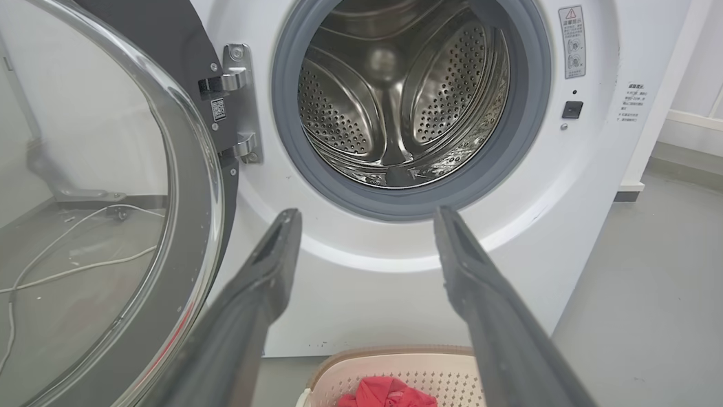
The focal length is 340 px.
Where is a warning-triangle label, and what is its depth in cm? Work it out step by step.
Position in the image: (573, 42)
Opposite edges: (569, 7), (577, 76)
Span in the image = sqrt((577 - 569)^2 + (76 - 7)^2) = 69 px
True span: about 8.1 cm
Distance from the camera = focal length * true span / span in the image = 340 * 8.1 / 69 = 39.9 cm
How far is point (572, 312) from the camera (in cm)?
76.8
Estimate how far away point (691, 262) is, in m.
0.931
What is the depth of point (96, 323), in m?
0.275
